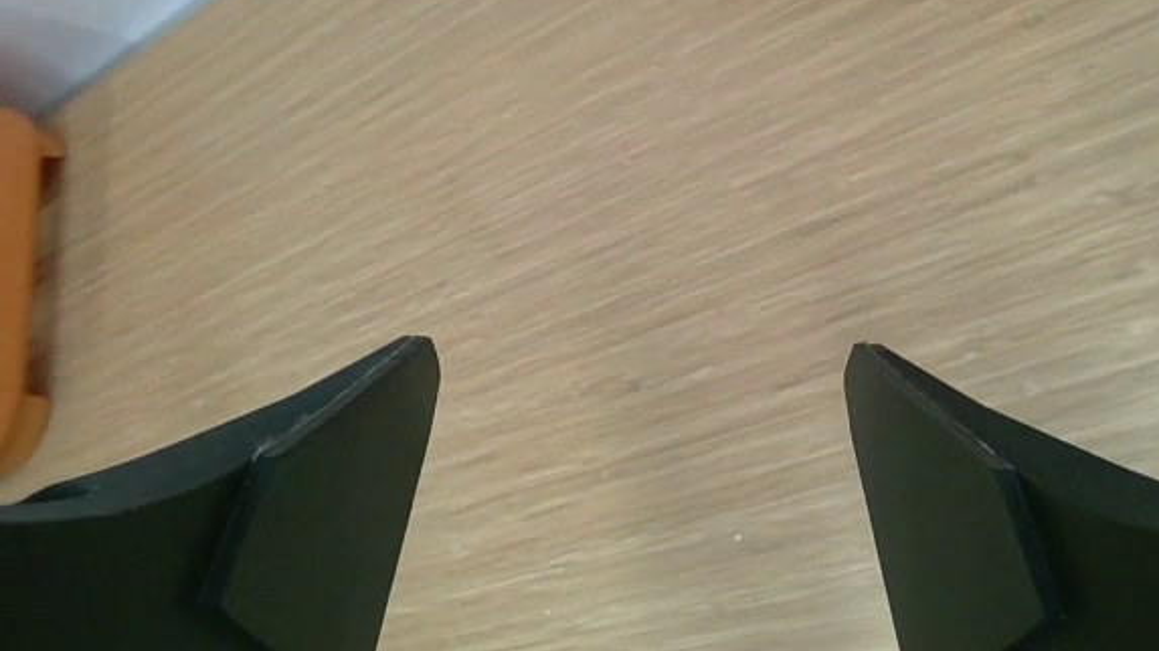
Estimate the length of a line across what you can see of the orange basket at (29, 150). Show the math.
Actual size ≈ 30.1 cm
Opposite edges: (31, 122), (31, 453)
Apparent size = 453 − 122 = 331 px
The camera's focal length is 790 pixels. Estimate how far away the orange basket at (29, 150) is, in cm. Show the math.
Depth = focal length × actual size / apparent size = 790 × 30.1 / 331 = 71.8 cm
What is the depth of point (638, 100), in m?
0.456
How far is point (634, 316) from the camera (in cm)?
42.3
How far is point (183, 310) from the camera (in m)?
0.605
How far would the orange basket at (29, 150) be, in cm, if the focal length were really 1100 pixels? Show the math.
Depth = focal length × actual size / apparent size = 1100 × 30.1 / 331 = 100.0 cm
